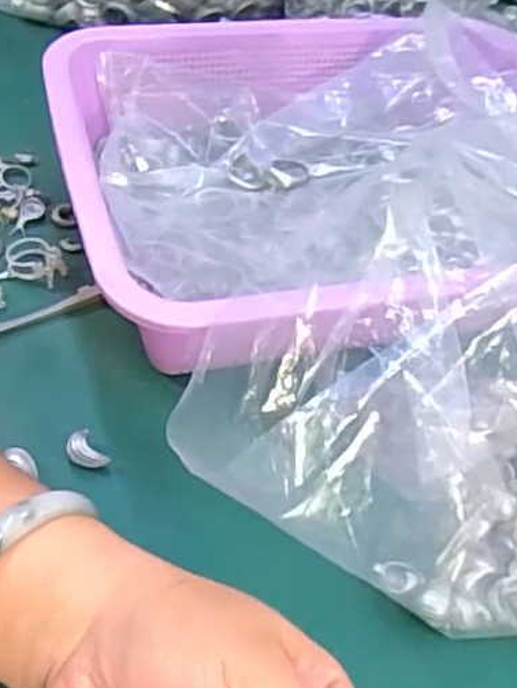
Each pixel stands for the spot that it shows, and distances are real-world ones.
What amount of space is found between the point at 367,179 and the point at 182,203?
0.103 metres

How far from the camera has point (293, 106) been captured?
45.7 cm

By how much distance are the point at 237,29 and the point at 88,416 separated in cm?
24.4

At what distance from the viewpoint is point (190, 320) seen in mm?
303

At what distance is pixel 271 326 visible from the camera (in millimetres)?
311

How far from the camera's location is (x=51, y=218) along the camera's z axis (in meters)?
0.429

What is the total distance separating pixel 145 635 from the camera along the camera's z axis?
221 millimetres

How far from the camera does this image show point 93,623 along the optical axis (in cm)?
23.1

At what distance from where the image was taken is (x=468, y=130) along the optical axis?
1.386 ft

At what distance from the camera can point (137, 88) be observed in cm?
43.3

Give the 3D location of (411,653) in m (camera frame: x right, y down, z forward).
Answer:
(0.057, 0.119, 0.323)

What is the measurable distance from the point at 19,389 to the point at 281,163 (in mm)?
194

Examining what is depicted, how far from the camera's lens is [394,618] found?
12.89 inches

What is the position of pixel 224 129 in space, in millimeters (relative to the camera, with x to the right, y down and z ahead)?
(-21, -128, 455)

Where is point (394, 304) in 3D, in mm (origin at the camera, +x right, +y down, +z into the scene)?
(53, -17, 323)
